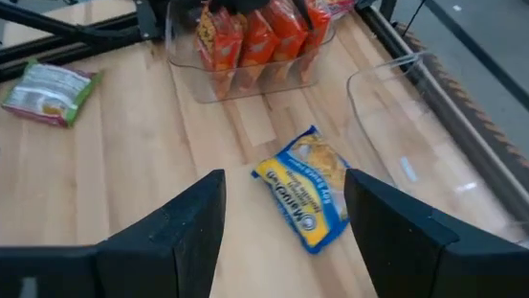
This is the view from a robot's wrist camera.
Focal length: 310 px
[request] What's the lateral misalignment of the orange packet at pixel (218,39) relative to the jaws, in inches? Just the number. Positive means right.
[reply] -3
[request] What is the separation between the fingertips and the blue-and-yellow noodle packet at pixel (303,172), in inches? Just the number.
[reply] 13
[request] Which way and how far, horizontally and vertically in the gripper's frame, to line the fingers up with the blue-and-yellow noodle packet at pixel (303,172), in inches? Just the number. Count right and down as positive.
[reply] 2, 6
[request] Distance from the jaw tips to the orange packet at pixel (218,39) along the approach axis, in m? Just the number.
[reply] 0.36
